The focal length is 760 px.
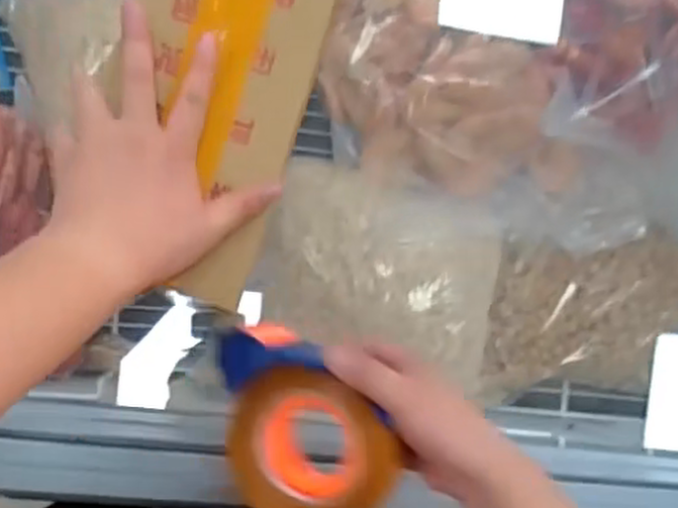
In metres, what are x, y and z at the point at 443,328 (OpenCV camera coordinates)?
(0.114, 0.085, 0.838)

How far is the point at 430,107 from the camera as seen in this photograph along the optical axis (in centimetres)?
82.9

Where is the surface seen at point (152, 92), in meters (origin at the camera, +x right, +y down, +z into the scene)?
(-0.121, -0.102, 0.510)

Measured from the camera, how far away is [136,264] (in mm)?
436

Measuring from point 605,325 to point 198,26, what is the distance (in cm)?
59.2

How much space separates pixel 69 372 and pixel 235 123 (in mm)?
459

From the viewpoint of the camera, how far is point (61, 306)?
0.404 meters

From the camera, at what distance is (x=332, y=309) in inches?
31.06

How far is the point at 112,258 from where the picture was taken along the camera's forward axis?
0.426 meters

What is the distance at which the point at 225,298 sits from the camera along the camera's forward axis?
0.538 m

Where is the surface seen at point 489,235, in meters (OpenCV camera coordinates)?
(0.168, -0.017, 0.867)

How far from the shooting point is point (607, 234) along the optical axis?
2.900 feet

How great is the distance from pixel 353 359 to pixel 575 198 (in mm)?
477

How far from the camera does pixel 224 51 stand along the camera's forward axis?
53.6cm

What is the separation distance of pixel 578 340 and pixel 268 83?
52.0cm

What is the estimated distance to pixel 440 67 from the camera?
83.9cm
